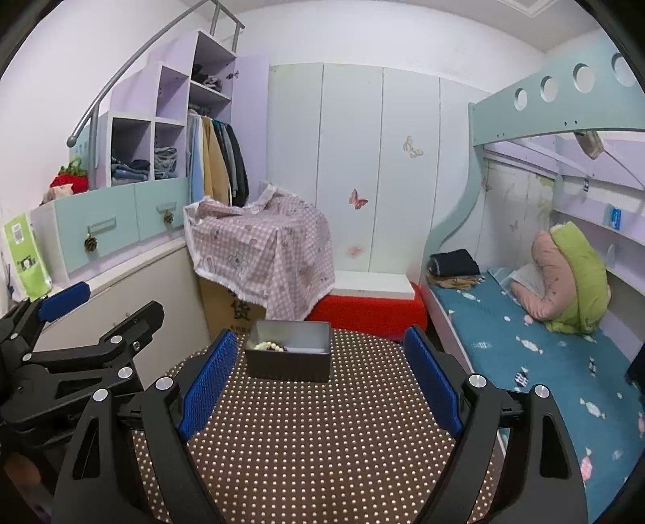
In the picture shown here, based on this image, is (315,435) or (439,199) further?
(439,199)

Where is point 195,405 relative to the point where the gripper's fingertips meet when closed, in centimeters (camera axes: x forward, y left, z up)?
(-5.8, 4.5, -1.2)

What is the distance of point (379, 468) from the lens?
0.241 meters

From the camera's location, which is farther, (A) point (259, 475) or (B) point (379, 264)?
(B) point (379, 264)

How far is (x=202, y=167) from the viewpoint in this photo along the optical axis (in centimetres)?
109.2

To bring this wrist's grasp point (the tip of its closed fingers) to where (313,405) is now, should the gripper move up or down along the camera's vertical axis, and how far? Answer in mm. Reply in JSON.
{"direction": "down", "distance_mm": 180}

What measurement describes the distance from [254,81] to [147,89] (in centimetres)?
85.3

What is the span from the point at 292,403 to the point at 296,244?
824 millimetres

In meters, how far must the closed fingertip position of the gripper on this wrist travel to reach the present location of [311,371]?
0.297

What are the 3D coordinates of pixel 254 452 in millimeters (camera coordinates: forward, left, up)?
(265, 86, -250)

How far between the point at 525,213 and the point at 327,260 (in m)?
1.582

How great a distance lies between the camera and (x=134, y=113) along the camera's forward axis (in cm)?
65.2

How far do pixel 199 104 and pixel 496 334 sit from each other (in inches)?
86.27

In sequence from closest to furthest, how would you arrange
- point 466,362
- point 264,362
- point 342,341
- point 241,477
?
1. point 241,477
2. point 264,362
3. point 342,341
4. point 466,362

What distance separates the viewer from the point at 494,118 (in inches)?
37.35

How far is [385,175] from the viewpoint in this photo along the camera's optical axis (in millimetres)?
1517

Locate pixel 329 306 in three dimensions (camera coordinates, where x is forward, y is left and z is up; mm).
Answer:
(1474, -72, -225)

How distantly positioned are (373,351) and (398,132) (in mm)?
1461

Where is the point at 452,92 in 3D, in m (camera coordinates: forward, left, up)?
(1.209, -0.928, 1.217)

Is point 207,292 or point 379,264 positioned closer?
point 207,292

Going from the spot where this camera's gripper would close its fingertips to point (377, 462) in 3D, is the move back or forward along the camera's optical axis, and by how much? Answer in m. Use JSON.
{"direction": "forward", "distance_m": 0.121}

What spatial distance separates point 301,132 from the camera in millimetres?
1485

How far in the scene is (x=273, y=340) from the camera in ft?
1.589

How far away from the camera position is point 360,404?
356mm

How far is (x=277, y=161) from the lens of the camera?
1.571 m

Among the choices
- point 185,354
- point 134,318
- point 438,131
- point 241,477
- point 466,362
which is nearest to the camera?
point 134,318

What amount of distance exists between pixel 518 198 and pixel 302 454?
202.9 centimetres
